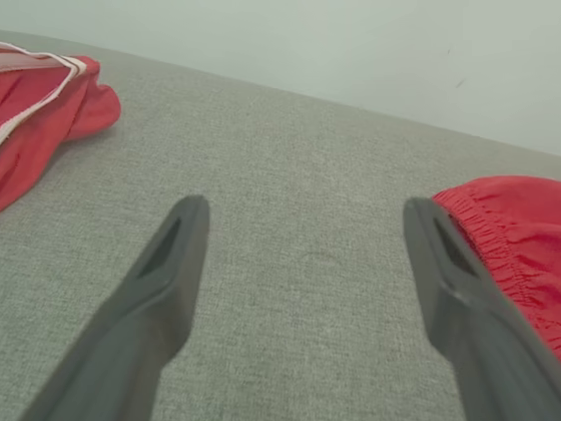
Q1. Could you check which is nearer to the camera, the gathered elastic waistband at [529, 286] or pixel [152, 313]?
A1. pixel [152, 313]

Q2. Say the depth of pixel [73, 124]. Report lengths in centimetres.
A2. 28 centimetres

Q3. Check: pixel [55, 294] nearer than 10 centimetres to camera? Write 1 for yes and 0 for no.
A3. 0

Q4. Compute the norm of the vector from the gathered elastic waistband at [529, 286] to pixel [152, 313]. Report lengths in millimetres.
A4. 227 millimetres

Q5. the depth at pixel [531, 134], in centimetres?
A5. 67 centimetres

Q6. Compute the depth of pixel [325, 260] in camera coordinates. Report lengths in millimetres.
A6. 259 millimetres

